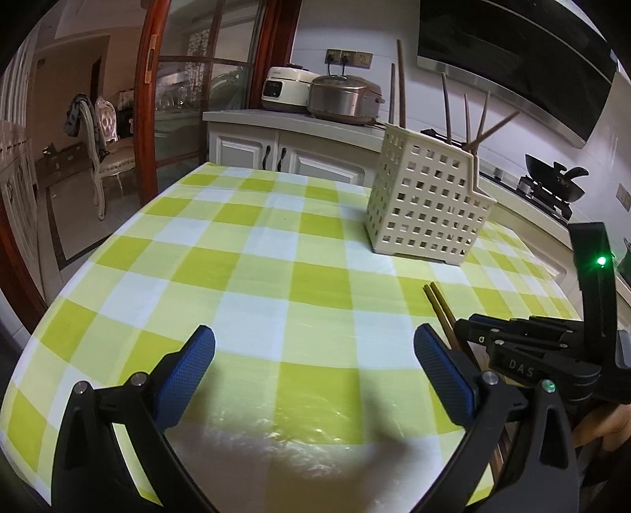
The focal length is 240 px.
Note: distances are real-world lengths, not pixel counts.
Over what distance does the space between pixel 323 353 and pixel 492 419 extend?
13.4cm

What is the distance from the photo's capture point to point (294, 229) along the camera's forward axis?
0.989ft

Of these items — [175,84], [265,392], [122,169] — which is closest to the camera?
[265,392]

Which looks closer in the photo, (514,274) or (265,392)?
(265,392)

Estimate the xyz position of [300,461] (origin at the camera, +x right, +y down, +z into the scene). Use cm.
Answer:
(-0.8, 11.6, 10.4)

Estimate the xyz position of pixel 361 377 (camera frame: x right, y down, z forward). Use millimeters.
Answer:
(33, 84, 157)

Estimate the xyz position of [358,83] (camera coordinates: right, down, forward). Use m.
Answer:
(0.163, -0.660, 0.725)

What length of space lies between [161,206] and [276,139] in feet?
1.855

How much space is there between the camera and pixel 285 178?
44.7 cm

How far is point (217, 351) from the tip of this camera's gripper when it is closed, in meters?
0.079

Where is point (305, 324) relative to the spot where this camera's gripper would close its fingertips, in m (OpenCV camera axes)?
(-0.007, 0.016, 0.058)

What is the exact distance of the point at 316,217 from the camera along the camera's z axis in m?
0.338

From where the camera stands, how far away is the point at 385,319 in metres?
0.205

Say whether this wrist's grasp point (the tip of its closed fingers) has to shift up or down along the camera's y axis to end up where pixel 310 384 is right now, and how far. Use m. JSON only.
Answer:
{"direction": "down", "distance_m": 0.048}

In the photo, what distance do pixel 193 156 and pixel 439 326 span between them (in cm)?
127.7

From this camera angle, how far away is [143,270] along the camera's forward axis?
0.653 ft

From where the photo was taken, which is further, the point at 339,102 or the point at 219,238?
the point at 339,102

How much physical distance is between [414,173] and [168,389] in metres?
0.258

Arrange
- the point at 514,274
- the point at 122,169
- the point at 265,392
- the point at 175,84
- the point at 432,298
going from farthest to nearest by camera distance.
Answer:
the point at 122,169
the point at 175,84
the point at 514,274
the point at 432,298
the point at 265,392

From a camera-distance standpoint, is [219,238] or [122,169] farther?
[122,169]

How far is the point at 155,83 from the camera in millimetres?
614

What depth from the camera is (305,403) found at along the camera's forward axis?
13.6cm

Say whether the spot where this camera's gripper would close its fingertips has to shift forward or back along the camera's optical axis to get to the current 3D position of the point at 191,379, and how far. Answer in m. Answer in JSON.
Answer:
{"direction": "back", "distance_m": 0.043}

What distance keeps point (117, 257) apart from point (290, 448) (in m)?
0.250

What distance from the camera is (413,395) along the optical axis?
0.147 meters

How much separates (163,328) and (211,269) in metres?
0.077

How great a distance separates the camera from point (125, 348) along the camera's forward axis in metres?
0.133
